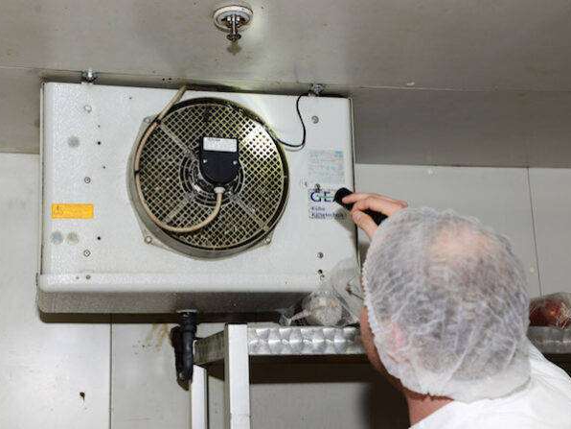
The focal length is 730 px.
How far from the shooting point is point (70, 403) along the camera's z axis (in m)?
1.67

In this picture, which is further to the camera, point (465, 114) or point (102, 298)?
point (465, 114)

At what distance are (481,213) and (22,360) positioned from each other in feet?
4.09

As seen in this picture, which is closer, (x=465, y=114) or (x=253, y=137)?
(x=253, y=137)

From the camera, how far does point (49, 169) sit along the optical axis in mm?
1322

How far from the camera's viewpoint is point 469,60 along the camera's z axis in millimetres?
1400

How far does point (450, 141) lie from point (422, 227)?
88 centimetres

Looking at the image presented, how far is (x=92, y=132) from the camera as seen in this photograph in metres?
1.35

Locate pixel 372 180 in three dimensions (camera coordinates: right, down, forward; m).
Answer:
(0.24, -0.09, 1.99)

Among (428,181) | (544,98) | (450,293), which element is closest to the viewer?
(450,293)

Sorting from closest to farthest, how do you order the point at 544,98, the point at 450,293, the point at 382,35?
the point at 450,293 → the point at 382,35 → the point at 544,98

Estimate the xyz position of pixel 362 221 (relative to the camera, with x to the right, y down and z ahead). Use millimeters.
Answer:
(134, 12, 1262)

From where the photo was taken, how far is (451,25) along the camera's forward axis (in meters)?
1.26

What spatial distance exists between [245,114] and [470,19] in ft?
1.48

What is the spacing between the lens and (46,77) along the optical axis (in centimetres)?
141

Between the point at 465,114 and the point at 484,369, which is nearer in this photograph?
the point at 484,369

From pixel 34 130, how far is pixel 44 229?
1.40ft

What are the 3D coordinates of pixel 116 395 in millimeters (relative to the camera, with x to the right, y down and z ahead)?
(-393, 420, 1689)

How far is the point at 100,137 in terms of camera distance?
1.35 metres

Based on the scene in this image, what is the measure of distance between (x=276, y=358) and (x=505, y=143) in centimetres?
81

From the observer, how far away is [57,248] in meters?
1.29

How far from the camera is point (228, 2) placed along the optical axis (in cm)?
116

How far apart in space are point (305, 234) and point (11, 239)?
2.49 ft
